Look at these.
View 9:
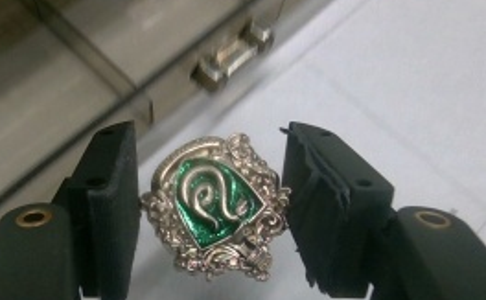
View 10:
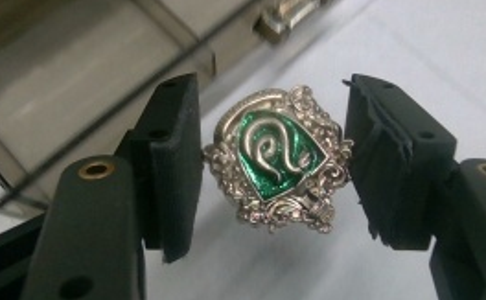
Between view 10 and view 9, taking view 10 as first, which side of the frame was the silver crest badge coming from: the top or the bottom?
the top
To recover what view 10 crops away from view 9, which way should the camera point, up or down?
up
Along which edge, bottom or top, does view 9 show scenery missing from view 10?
top
